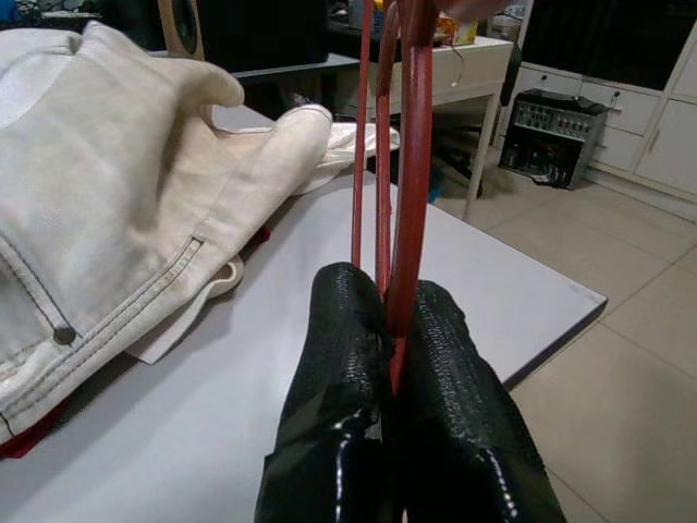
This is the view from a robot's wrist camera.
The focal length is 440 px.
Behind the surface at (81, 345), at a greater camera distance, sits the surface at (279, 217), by 7 inches.
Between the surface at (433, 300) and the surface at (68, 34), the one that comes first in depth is the surface at (433, 300).
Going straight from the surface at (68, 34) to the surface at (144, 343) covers 10 inches.
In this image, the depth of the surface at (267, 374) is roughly 10 inches.
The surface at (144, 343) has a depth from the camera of 10 inches.
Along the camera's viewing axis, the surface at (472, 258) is 14 inches out.
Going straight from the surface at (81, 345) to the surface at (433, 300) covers 8 inches.
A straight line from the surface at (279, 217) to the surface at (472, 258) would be 7 inches long.
